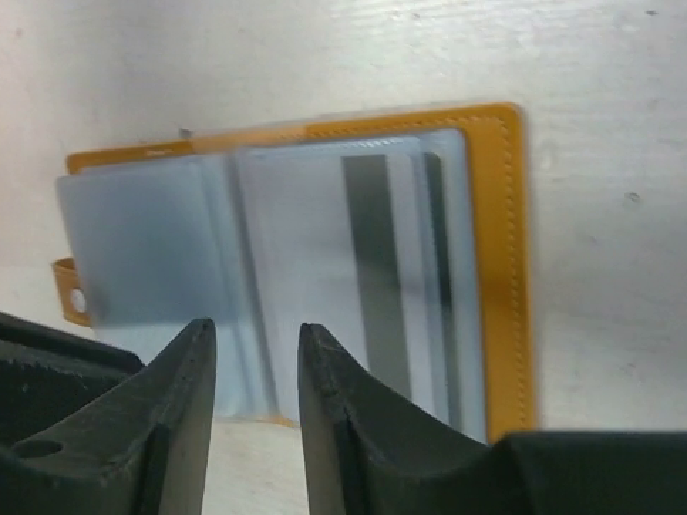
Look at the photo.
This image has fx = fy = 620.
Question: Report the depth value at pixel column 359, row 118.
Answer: Roughly 0.174 meters from the viewpoint.

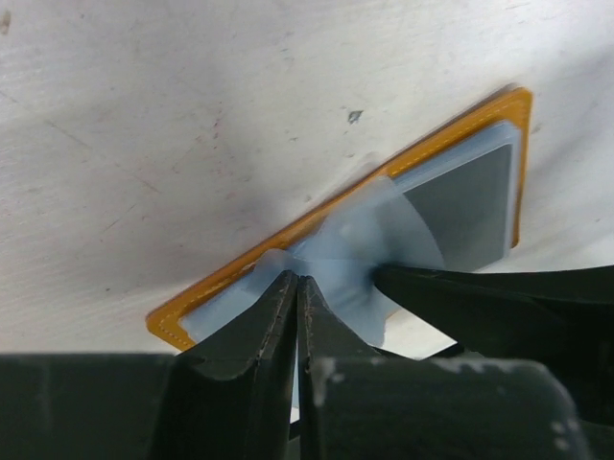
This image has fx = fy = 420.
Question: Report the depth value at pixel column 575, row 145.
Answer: Roughly 0.195 meters from the viewpoint.

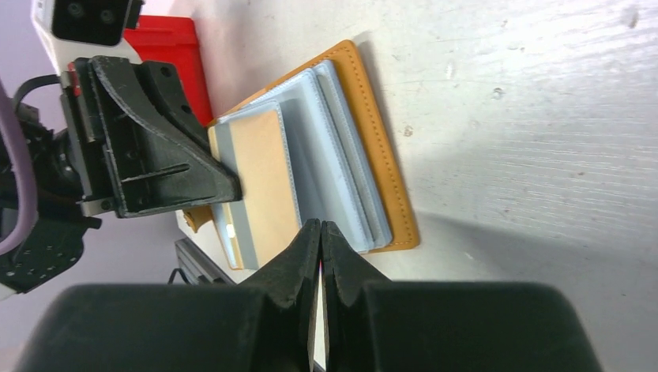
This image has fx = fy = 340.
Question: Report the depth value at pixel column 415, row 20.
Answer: Roughly 0.139 meters from the viewpoint.

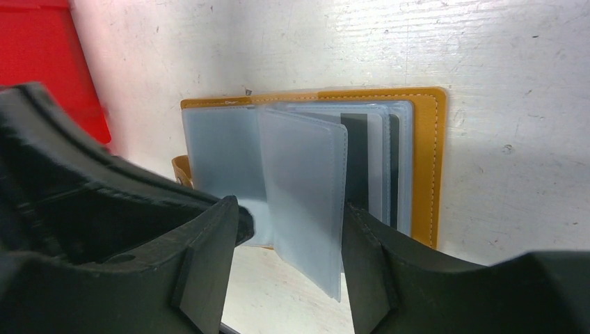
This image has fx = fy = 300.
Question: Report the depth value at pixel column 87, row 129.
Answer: Roughly 0.267 meters from the viewpoint.

